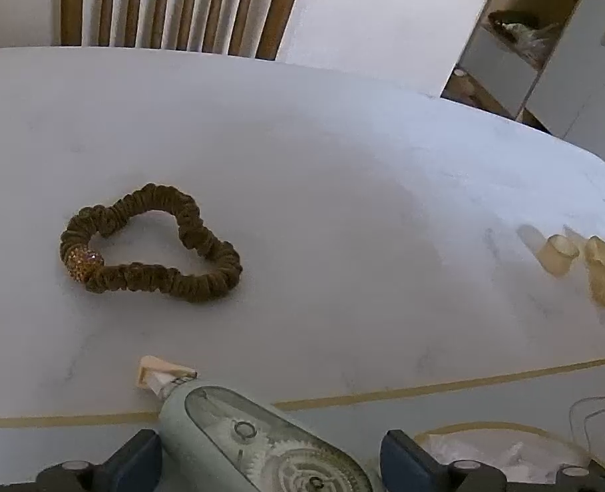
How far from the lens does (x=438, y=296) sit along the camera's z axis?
0.26 meters

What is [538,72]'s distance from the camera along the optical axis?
234.9cm

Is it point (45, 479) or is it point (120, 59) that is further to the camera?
point (120, 59)

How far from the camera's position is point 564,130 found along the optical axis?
7.318ft

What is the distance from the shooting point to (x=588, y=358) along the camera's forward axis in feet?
0.87

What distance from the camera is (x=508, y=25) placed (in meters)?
2.57

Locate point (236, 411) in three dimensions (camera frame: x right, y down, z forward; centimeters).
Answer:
(-2.1, 5.2, 15.0)

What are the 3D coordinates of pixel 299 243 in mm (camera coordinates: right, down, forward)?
(-1, -1, 256)

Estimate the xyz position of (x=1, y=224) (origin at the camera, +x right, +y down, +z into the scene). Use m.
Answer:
(-0.143, -0.015, 0.209)

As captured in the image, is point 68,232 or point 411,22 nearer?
point 68,232

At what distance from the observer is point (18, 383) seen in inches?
6.25

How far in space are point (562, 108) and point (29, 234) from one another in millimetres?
2582

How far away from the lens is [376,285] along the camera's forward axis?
251 mm

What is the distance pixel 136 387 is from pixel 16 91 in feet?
0.79

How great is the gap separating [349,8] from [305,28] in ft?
0.38

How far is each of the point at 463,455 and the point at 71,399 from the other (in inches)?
6.35

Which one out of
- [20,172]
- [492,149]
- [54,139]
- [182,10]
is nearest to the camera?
[20,172]

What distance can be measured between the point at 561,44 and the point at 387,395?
2.61m

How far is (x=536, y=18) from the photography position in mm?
2564

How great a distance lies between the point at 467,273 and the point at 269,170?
13.0 cm

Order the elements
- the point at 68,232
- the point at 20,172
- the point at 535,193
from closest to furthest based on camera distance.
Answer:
the point at 68,232 < the point at 20,172 < the point at 535,193

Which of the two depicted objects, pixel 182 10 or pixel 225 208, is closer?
pixel 225 208

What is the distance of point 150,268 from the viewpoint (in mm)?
197
